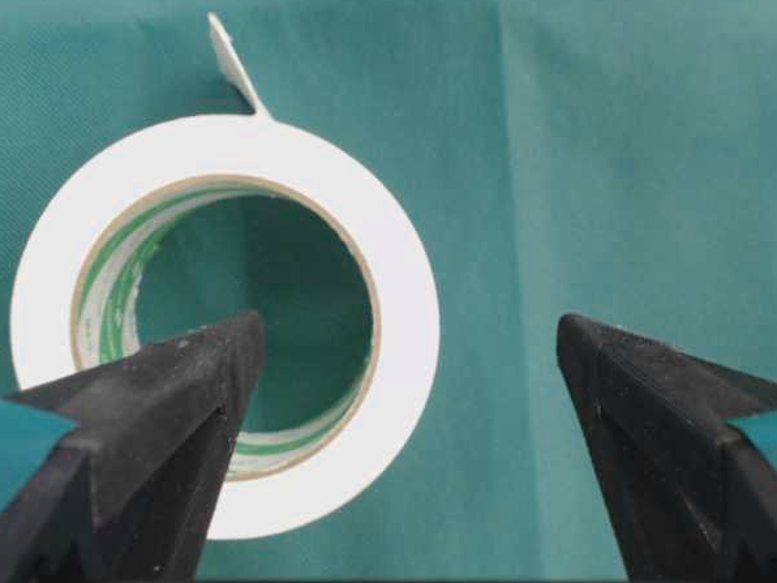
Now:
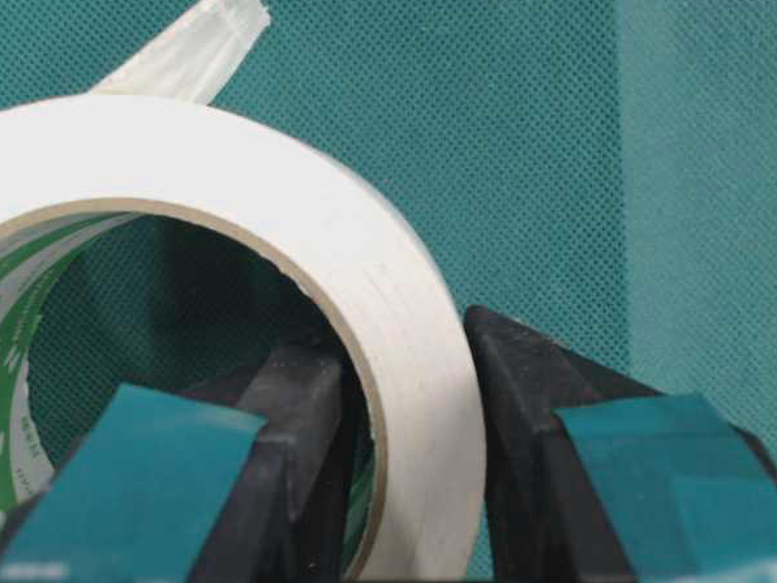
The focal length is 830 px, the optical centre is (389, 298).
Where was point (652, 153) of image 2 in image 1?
[538, 225]
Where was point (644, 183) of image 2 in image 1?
[534, 243]
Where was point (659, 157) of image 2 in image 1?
[542, 227]
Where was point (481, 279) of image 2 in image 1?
hidden
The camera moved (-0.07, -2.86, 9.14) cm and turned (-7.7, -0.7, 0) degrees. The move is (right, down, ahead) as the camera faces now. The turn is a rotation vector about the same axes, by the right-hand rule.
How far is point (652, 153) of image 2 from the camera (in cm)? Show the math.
Same point in image 1: (538, 225)
Lens distortion: small
With the camera's turn undone = (538, 225) rotated by (7.7, 0.7, 0) degrees = (552, 110)
Shift in x = 552 - 652 = -100 px
Pixels from centre = 552 - 389 = 163 px
Depth = (focal length * move right - pixels from centre * move ahead) / shift = (830 * (-0.07) - 163 * 9.14) / (-100) = (-58.1 - 1489.82) / (-100) = -1547.92 / (-100) = 15.5 cm
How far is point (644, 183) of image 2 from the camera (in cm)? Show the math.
Same point in image 1: (534, 243)
Lens distortion: small
With the camera's turn undone = (534, 243) rotated by (7.7, 0.7, 0) degrees = (547, 129)
Shift in x = 547 - 644 = -97 px
Pixels from centre = 547 - 389 = 158 px
Depth = (focal length * move right - pixels from centre * move ahead) / shift = (830 * (-0.07) - 158 * 9.14) / (-97) = (-58.1 - 1444.12) / (-97) = -1502.22 / (-97) = 15.5 cm
